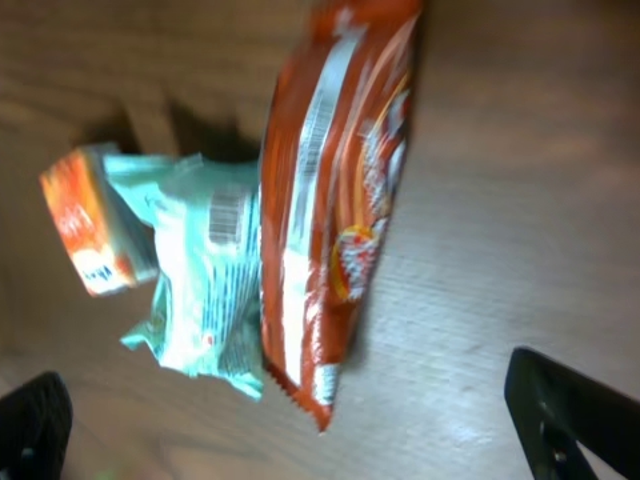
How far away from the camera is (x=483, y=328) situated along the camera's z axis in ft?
0.589

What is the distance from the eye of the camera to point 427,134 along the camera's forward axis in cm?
16.6

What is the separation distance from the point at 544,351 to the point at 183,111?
187mm

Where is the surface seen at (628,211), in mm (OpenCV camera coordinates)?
(99, -9, 149)

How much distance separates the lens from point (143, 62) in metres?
0.206

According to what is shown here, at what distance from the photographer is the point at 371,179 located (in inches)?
6.19

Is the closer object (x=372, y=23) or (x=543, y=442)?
(x=543, y=442)

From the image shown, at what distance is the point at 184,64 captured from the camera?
0.647ft

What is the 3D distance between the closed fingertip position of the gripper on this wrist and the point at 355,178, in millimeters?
86

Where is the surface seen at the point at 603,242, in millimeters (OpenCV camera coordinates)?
(94, 1, 154)

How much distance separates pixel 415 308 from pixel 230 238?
0.275ft

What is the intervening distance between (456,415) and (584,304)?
0.236 feet

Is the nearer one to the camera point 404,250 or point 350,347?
point 404,250

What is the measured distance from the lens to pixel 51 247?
0.928 feet

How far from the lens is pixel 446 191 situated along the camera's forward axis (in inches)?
6.66

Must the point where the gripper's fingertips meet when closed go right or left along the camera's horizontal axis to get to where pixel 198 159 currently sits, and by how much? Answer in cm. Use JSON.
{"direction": "left", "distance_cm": 4.2}

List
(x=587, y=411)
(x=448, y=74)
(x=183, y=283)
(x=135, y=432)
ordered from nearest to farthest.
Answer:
(x=587, y=411)
(x=448, y=74)
(x=183, y=283)
(x=135, y=432)

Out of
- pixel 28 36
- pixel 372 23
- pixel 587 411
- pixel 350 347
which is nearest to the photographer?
pixel 587 411

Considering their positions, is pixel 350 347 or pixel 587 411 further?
pixel 350 347

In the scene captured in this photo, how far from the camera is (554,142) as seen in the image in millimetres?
151

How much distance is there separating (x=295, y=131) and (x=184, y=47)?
8.8cm

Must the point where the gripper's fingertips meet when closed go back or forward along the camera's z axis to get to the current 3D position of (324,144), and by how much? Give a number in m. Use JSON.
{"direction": "forward", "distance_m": 0.054}

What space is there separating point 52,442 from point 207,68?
0.163 m

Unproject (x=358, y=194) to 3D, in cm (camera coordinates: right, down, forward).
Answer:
(1.3, -1.7, 15.9)

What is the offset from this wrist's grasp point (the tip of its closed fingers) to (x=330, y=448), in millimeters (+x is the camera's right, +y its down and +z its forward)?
(15, 77, 138)

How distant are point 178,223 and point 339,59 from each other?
8.8 centimetres

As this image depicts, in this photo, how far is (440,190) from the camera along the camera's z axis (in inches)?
6.68
